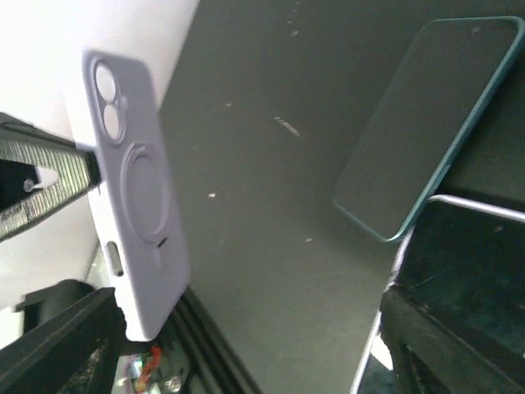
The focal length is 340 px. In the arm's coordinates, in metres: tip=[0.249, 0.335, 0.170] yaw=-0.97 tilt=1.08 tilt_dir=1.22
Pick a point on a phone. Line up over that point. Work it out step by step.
Phone: pixel (452, 69)
Where the gripper would land: (452, 305)
Gap right in the image ≈ 0.028 m
Gap up in the image ≈ 0.143 m
Image right, in the arm's axes = (cos(yaw), sin(yaw)) = (cos(-0.97), sin(-0.97)) = (0.565, -0.825)
Image up, in the arm's axes = (-sin(yaw), cos(yaw)) = (0.825, 0.565)
Move = gap right × image right + gap up × image up = 0.028 × (0.565, -0.825) + 0.143 × (0.825, 0.565) = (0.134, 0.058) m
Target = tip + move = (0.249, 0.335) + (0.134, 0.058) = (0.383, 0.393) m
Length of the move = √(0.134² + 0.058²) = 0.146 m
Already lined up (within 0.02 m)? 0.146 ≥ 0.02, so no
